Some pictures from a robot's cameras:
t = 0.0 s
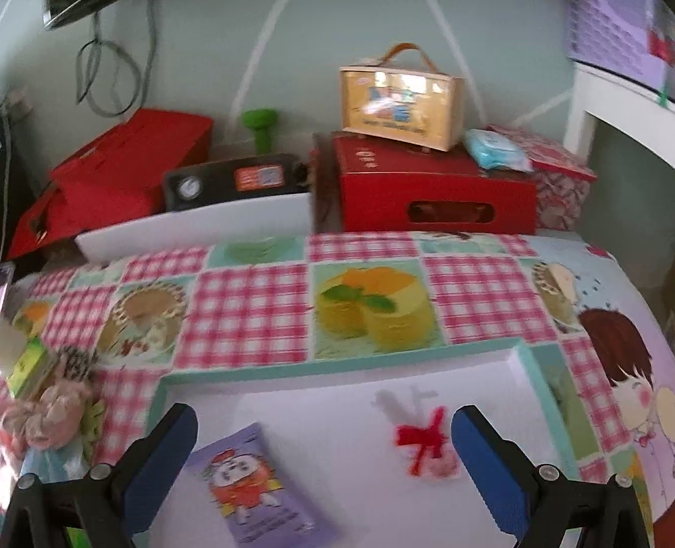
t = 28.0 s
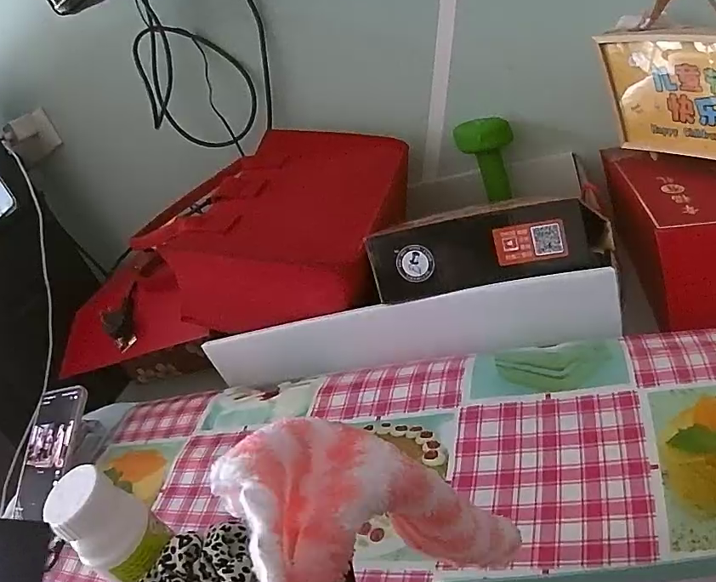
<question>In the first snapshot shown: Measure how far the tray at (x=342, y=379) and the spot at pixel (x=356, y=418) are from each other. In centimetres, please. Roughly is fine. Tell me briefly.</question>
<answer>Estimated: 3 cm.</answer>
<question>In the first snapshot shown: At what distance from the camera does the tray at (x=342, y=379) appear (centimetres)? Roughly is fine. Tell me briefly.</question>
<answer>Around 22 cm.</answer>
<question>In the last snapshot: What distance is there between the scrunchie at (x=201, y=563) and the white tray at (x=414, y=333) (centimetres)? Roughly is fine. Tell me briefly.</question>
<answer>It's about 25 cm.</answer>
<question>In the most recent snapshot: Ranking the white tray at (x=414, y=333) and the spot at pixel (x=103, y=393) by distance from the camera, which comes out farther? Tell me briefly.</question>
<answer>The spot at pixel (x=103, y=393) lies farther out.</answer>
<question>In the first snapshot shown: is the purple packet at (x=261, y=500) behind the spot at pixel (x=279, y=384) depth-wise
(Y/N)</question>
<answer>N.</answer>
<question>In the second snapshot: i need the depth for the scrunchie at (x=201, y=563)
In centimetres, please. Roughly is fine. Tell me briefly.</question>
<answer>27 cm or so.</answer>
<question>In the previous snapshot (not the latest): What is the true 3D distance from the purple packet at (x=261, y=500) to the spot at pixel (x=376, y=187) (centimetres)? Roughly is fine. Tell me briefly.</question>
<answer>It's about 39 cm.</answer>
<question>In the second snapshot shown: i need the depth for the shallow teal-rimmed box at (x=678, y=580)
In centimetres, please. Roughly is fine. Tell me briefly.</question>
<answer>Looks like 17 cm.</answer>
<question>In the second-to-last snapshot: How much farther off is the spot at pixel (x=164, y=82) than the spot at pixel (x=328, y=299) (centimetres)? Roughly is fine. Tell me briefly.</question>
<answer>About 21 cm.</answer>
